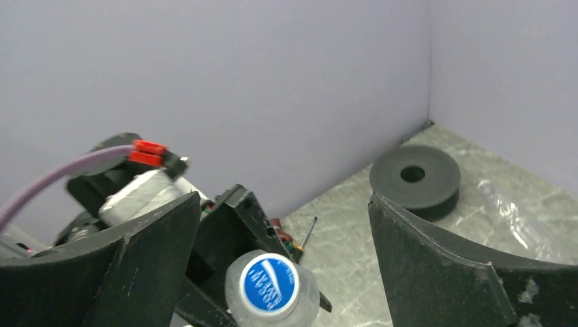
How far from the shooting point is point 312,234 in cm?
74.0

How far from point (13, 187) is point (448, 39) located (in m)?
0.955

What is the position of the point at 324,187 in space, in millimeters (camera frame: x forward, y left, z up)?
(850, -87, -73)

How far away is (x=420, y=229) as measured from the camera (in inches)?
3.68

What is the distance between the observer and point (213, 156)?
2.145 feet

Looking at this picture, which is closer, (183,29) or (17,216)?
(183,29)

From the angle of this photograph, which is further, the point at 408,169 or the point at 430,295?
the point at 408,169

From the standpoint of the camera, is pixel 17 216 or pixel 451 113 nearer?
pixel 17 216

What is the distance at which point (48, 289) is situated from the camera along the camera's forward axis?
2.31 inches

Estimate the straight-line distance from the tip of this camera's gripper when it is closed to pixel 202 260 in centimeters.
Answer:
12.1

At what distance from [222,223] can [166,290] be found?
0.126 metres

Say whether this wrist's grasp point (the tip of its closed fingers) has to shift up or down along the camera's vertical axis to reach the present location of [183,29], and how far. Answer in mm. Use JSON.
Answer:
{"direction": "up", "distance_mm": 251}

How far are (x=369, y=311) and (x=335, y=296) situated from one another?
0.076m

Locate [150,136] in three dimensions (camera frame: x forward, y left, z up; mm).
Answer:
(577, 281, 50)

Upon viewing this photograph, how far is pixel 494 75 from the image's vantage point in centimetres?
64.3

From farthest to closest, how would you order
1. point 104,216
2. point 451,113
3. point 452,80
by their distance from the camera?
1. point 451,113
2. point 452,80
3. point 104,216

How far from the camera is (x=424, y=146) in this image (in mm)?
738

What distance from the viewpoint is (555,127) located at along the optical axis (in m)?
0.578

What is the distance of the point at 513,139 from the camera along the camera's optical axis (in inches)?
26.66

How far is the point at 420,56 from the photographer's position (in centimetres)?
76.9

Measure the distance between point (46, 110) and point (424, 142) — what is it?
861mm

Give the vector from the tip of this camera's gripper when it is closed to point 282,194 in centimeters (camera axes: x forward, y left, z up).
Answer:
(64.6, 2.6, -6.8)

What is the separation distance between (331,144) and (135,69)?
1.561ft

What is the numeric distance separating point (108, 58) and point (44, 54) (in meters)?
0.086

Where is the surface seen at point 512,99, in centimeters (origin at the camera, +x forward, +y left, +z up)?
(63.2, -47.1, 13.6)

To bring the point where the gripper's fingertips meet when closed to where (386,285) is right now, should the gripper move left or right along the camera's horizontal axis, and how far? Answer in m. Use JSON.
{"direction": "right", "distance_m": 0.043}

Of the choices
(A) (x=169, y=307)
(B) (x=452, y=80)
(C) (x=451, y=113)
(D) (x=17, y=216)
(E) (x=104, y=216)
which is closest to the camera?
(A) (x=169, y=307)
